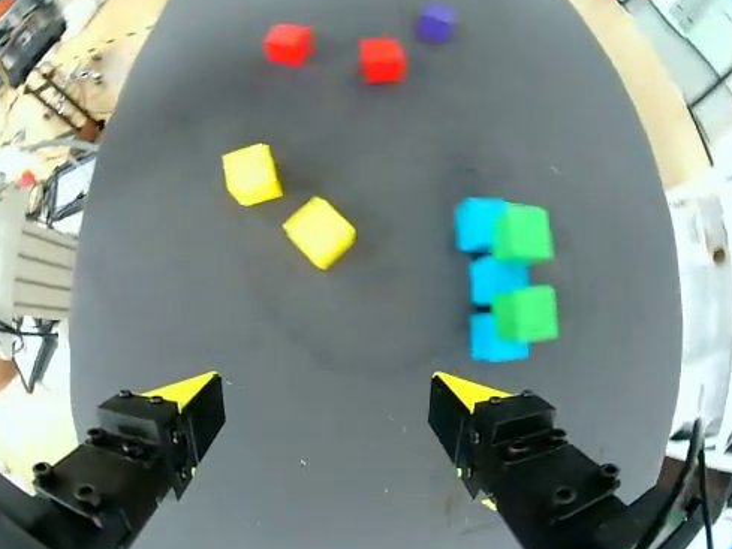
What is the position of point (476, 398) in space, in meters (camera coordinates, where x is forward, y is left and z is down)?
(0.086, -0.034, 0.037)

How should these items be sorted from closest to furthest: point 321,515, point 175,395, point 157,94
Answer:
point 175,395
point 321,515
point 157,94

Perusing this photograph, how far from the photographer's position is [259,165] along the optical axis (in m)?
0.192

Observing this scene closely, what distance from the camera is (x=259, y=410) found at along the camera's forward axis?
19.8cm

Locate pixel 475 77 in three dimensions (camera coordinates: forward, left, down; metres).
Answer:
(0.254, -0.112, -0.192)

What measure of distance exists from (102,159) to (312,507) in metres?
0.367

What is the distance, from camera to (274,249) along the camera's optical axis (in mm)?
216

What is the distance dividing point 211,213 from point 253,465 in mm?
194

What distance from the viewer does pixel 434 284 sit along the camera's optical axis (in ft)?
0.724

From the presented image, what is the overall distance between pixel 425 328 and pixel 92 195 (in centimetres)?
32.1

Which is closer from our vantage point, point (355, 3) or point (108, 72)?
point (355, 3)

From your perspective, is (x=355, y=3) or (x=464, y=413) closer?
(x=464, y=413)

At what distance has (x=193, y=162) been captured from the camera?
0.726ft

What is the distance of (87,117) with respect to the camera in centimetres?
74.1

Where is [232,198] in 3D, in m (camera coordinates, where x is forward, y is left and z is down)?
(0.219, 0.100, -0.058)

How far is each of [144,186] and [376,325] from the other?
22.5 centimetres

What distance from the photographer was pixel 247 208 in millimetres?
219

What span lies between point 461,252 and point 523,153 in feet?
0.385

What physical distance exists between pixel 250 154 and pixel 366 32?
19.6 centimetres

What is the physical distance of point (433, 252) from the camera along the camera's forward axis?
224 mm

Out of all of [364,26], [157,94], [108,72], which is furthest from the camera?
[108,72]

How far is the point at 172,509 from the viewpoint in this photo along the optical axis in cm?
17.6

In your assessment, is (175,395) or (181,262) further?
(181,262)
